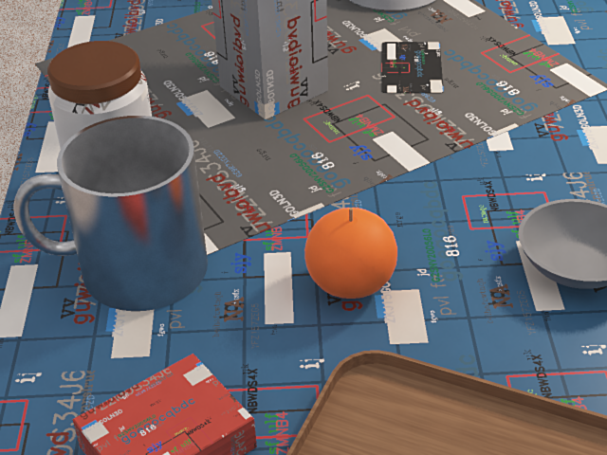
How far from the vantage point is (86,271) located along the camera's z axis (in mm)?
724

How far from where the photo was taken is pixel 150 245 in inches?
27.21

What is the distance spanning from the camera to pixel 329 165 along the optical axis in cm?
84.6

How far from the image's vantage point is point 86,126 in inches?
29.08

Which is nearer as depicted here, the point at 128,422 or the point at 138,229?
the point at 128,422

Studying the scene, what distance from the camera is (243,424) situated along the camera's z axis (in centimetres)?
61.4

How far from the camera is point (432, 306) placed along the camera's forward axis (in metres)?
0.722

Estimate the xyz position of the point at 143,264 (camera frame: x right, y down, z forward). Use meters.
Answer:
(-0.106, 0.025, 0.700)

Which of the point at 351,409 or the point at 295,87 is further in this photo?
the point at 295,87

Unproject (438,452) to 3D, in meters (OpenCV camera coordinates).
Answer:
(0.080, 0.133, 0.624)

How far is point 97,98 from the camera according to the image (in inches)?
28.62

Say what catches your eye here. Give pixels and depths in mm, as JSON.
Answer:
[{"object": "bowl", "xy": [567, 242], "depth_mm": 762}, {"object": "box", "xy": [169, 417], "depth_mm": 619}]

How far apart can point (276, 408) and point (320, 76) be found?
0.354 m

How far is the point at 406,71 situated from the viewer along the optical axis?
37.33 inches

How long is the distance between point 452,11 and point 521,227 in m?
0.357

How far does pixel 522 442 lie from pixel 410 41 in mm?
473

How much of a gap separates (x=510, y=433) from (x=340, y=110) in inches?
14.37

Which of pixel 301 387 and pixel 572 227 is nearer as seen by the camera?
pixel 301 387
